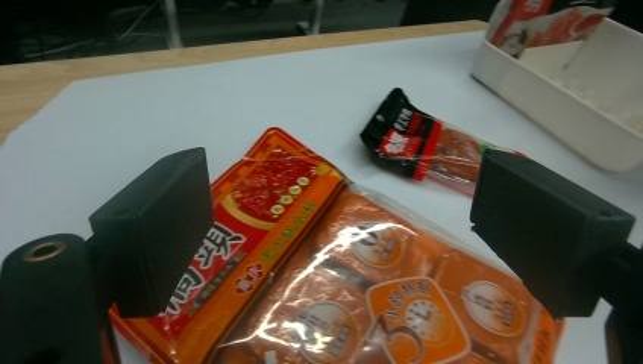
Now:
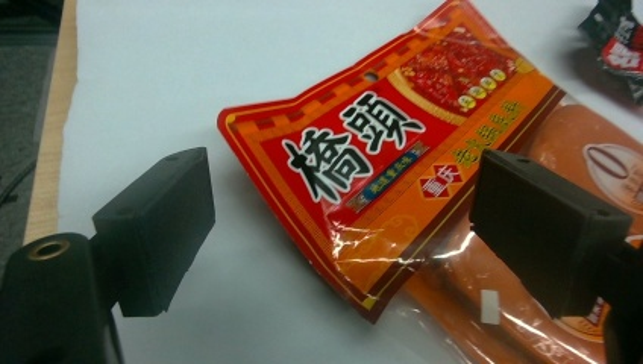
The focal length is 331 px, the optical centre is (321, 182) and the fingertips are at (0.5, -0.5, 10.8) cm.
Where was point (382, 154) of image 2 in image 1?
[212, 267]
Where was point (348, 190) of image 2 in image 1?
[185, 301]
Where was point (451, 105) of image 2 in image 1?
[265, 215]
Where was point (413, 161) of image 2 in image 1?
[234, 267]
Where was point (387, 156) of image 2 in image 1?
[215, 268]
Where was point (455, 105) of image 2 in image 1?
[269, 214]
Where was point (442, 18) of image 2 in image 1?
[263, 145]
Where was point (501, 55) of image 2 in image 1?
[308, 163]
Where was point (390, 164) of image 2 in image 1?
[217, 273]
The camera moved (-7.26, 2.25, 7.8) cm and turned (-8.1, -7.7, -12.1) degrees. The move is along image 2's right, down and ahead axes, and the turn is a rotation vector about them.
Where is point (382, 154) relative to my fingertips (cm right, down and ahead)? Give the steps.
In image 1: (212, 267)
Lens distortion: small
With the camera's turn undone = (212, 267) rotated by (8.1, 7.7, 12.1) degrees = (251, 198)
Parallax in x = 251 - 382 = -131 px
Pixels from centre = 251 - 321 = -70 px
Depth = (focal length * move right - pixels from centre * move ahead) / parallax = (331 * (-7.26) - (-70) * 7.8) / (-131) = (-2403.06 - (-546)) / (-131) = -1857.06 / (-131) = 14.2 cm
Right of the camera = (x - centre x) * depth / focal length = (382 - 321) * 14.2 / 331 = 2.6 cm
Down from the camera = (y - centre y) * depth / focal length = (154 - 182) * 14.2 / 331 = -1.2 cm
From the fingertips = (right, down, depth) - fingertips = (2.6, -1.2, 14.2) - (0.5, -0.5, 10.8) = (2.1, -0.7, 3.4) cm
Would the fingertips close on that exact spot? no
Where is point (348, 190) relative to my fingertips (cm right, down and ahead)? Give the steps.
In image 1: (185, 301)
Lens distortion: small
With the camera's turn undone = (185, 301) rotated by (8.1, 7.7, 12.1) degrees = (223, 223)
Parallax in x = 223 - 348 = -125 px
Pixels from centre = 223 - 321 = -98 px
Depth = (focal length * move right - pixels from centre * move ahead) / parallax = (331 * (-7.26) - (-98) * 7.8) / (-125) = (-2403.06 - (-764.4)) / (-125) = -1638.66 / (-125) = 13.1 cm
Right of the camera = (x - centre x) * depth / focal length = (348 - 321) * 13.1 / 331 = 1.1 cm
Down from the camera = (y - centre y) * depth / focal length = (190 - 182) * 13.1 / 331 = 0.3 cm
From the fingertips = (right, down, depth) - fingertips = (1.1, 0.3, 13.1) - (0.5, -0.5, 10.8) = (0.6, 0.8, 2.3) cm
Would the fingertips close on that exact spot? no
